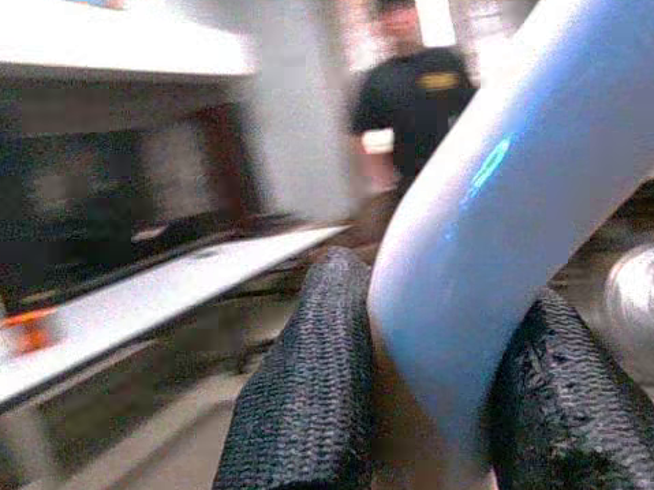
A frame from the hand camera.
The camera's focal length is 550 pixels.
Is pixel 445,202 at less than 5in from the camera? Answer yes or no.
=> yes
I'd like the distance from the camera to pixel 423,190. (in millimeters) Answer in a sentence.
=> The range from the camera to pixel 423,190 is 73mm.
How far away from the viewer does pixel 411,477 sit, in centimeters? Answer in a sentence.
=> The camera is separated from pixel 411,477 by 7.9cm.
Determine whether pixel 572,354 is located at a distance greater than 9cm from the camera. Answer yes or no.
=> no
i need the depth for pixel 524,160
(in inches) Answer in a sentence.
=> Relative to the camera, pixel 524,160 sits at a depth of 2.5in.
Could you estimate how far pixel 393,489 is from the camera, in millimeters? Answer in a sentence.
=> The estimated depth of pixel 393,489 from the camera is 81mm.
